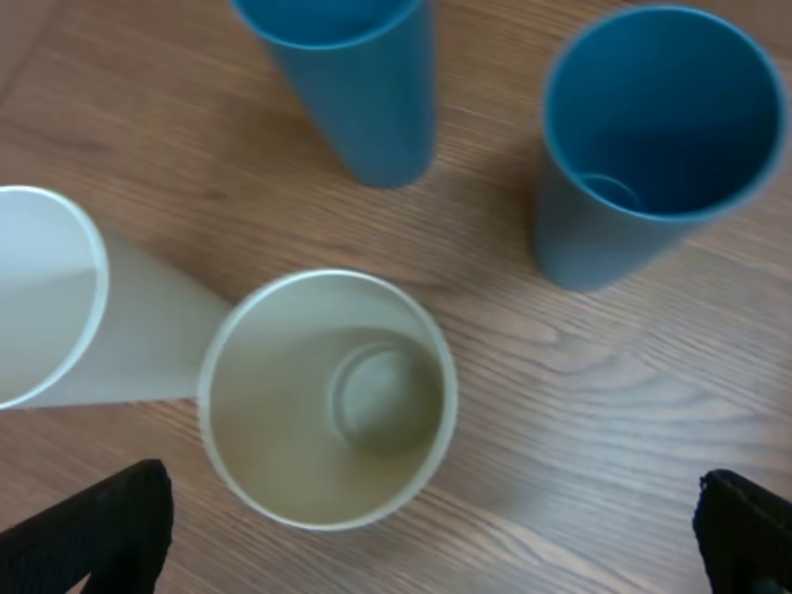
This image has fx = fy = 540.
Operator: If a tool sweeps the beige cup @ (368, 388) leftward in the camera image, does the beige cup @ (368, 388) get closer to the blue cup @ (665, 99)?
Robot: No
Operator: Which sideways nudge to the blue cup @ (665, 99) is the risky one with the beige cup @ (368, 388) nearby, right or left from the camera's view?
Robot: Left
